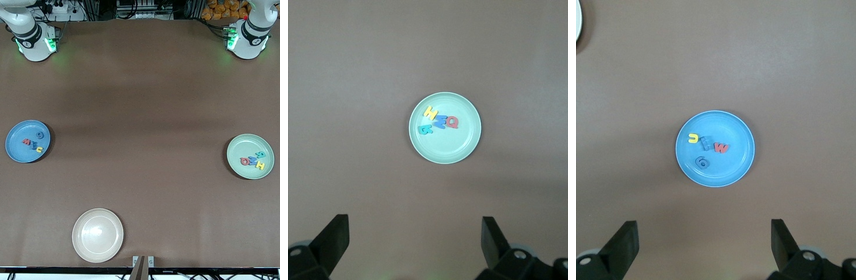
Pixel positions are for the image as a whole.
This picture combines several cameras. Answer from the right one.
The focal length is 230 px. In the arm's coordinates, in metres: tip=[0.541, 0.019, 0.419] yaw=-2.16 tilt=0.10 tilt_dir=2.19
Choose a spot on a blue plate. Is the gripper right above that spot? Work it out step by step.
Blue plate: at (730, 172)
Going straight down, the gripper lands at: (719, 130)
Offset right in the picture ≈ 0.027 m
Offset up in the picture ≈ -0.109 m
Picture right, in the arm's axes = (cos(yaw), sin(yaw)) = (cos(-2.16), sin(-2.16)) = (-0.556, -0.831)
Picture up, in the arm's axes = (-sin(yaw), cos(yaw)) = (0.831, -0.556)
Move = offset right × picture right + offset up × picture up = 0.027 × (-0.556, -0.831) + (-0.109) × (0.831, -0.556) = (-0.106, 0.038) m
New position = tip + move = (0.541, 0.019) + (-0.106, 0.038) = (0.435, 0.057) m
Distance to move = √((-0.106)² + 0.038²) = 0.113 m
Lined up (within 0.02 m)? 0.113 ≥ 0.02, so no
